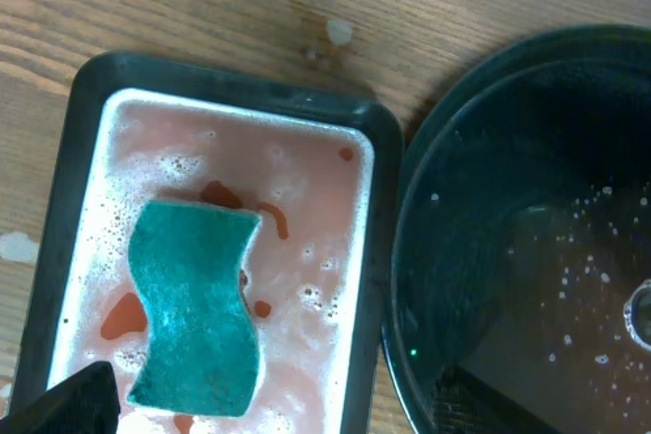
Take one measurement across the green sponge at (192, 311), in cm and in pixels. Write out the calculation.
Actual size ≈ 11.3 cm
Edges: (192, 413), (194, 205)
Size in pixels = sqrt((194 - 192)^2 + (413 - 205)^2) = 208 px
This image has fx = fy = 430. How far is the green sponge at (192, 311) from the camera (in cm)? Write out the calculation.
Depth = focal length * actual size / size in pixels = 430 * 11.3 / 208 = 23.4 cm
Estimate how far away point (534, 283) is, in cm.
28.7
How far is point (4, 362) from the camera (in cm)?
24.7
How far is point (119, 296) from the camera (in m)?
0.250
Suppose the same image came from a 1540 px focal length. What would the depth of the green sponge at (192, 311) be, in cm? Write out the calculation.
Depth = focal length * actual size / size in pixels = 1540 * 11.3 / 208 = 83.7 cm
